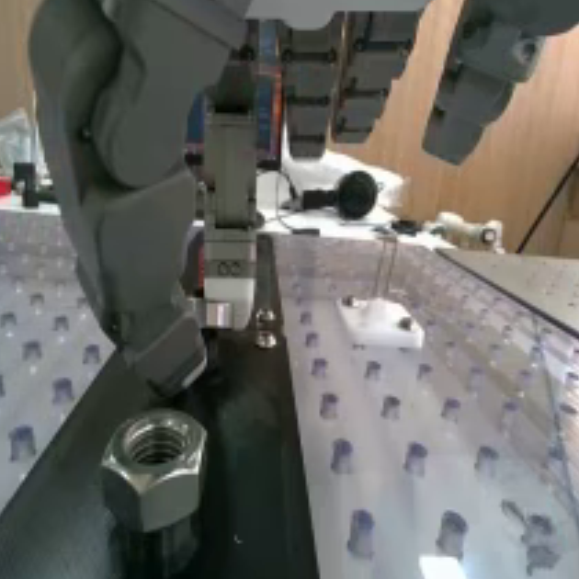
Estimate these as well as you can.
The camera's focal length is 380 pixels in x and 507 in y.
**What distance separates the black strip at (260, 461) from the spot at pixel (505, 445), in cm? Roughly is fine.**
9 cm

**Pick the farther one: the bearing at (221, 312) or the hex nut at (155, 486).**
the bearing

**From where this photo was taken, how far away is the black strip at (260, 461), in cm? Roughly is fine.**
10 cm

